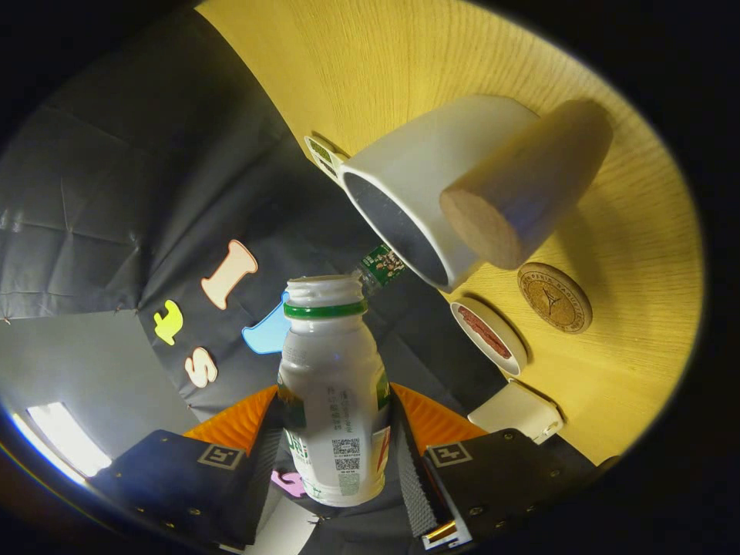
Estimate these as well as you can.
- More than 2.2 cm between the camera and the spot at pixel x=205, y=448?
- Yes
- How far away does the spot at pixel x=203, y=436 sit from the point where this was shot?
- 6.3 cm
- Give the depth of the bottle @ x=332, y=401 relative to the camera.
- 9.1 cm
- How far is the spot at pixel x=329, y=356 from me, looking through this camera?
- 9.6 cm
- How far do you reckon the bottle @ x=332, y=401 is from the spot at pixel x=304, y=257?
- 69.0 cm
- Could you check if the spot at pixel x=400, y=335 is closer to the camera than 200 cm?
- Yes
